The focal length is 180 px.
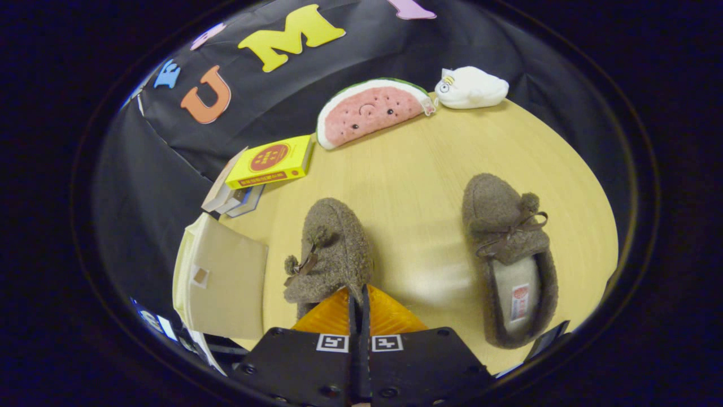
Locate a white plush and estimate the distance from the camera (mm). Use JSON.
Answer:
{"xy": [471, 87], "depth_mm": 283}

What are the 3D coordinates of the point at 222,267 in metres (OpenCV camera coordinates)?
(-0.260, 0.127, 0.231)

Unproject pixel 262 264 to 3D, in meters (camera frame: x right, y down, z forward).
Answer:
(-0.225, 0.145, 0.327)

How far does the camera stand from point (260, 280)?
304mm

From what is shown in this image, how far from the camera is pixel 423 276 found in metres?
0.215

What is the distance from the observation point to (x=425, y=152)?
1.122 ft

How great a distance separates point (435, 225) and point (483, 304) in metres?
0.150

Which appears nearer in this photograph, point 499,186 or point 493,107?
point 499,186

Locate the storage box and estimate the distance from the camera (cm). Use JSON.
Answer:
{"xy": [226, 282], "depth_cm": 22.2}

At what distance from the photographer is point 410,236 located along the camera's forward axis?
25.6 centimetres

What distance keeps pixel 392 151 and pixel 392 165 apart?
51 mm

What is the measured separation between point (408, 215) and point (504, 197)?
150 millimetres

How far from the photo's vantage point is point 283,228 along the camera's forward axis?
38.3 cm

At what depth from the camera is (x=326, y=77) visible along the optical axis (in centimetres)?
51.3

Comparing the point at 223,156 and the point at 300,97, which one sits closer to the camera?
the point at 300,97

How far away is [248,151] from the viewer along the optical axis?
525mm

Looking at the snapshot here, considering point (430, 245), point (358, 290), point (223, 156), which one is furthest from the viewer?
point (223, 156)

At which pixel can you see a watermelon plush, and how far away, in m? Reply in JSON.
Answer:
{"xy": [370, 110], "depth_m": 0.375}

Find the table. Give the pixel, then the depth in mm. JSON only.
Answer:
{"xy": [429, 169], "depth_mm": 312}

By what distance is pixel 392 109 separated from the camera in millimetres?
374

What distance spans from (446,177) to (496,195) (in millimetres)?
128
